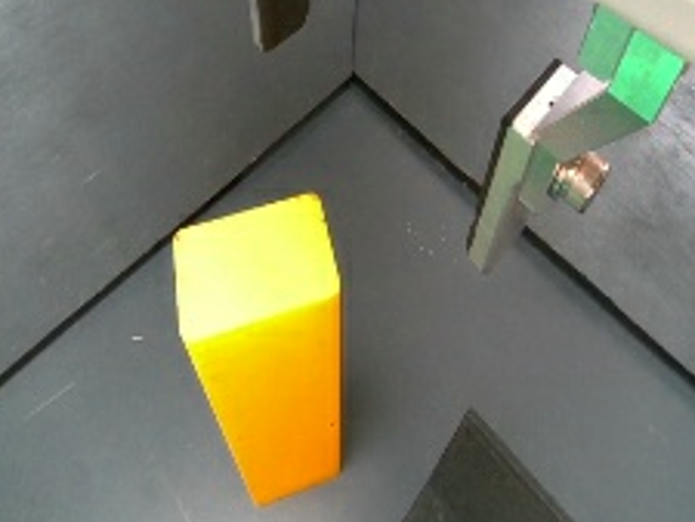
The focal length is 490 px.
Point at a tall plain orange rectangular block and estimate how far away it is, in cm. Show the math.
Pixel: (261, 288)
Edges: (194, 368), (336, 338)
Span in the image = sqrt((336 - 194)^2 + (368 - 338)^2) = 145 px
True span: about 4.7 cm
Distance = focal length * true span / span in the image = 490 * 4.7 / 145 = 15.9 cm
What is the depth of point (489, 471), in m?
0.241
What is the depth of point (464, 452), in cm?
24.8
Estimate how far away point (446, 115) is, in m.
0.358
